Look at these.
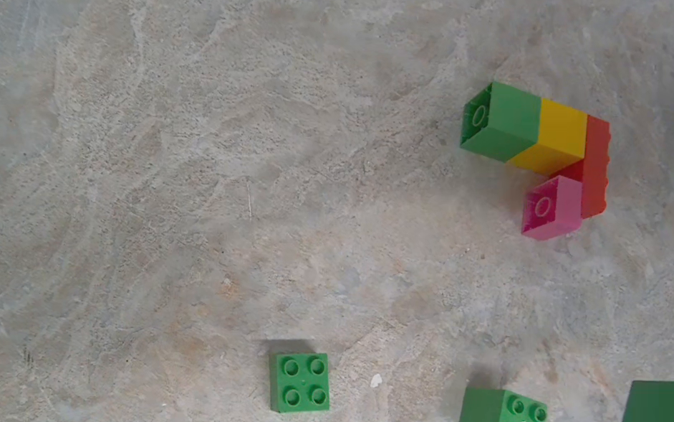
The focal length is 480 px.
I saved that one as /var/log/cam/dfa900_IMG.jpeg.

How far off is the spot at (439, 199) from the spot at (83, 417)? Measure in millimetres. roughly 261 millimetres
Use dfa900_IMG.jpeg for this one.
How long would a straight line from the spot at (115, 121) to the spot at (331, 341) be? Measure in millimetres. roughly 180 millimetres
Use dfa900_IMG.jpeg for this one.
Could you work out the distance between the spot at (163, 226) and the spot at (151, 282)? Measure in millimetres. roughly 32 millimetres
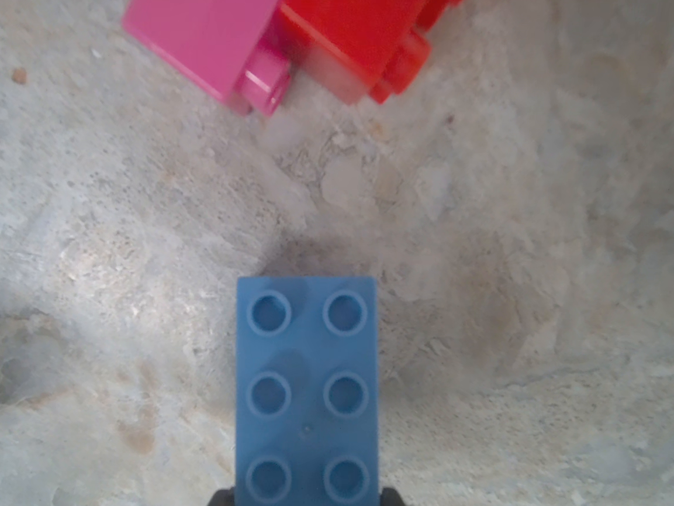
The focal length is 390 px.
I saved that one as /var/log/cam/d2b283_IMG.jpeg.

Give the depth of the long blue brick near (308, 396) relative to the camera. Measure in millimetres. roughly 90 millimetres
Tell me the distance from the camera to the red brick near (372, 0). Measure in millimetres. roughly 66 millimetres
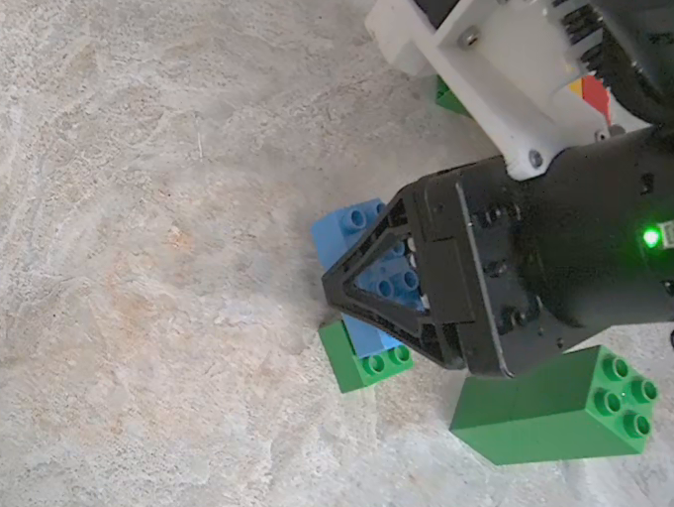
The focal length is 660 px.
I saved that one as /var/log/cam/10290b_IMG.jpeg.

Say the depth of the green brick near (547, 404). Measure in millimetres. roughly 326 millimetres
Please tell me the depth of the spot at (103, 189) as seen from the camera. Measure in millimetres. roughly 294 millimetres
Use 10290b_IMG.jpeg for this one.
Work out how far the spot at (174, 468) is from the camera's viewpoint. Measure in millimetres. roughly 275 millimetres
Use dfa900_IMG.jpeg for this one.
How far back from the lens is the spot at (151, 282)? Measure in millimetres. roughly 266 millimetres
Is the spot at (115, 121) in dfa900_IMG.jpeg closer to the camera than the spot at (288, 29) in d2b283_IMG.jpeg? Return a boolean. false
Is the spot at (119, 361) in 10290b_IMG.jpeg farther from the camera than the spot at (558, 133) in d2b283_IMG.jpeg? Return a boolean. true
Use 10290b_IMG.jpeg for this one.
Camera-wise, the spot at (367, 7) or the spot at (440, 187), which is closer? the spot at (440, 187)
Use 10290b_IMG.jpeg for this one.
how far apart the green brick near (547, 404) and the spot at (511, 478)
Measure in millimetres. roughly 66 millimetres
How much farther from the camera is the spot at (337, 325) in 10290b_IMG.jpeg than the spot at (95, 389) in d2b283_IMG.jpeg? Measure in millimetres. 218 millimetres
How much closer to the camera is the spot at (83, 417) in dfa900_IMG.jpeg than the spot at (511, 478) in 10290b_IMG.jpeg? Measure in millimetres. 141 millimetres
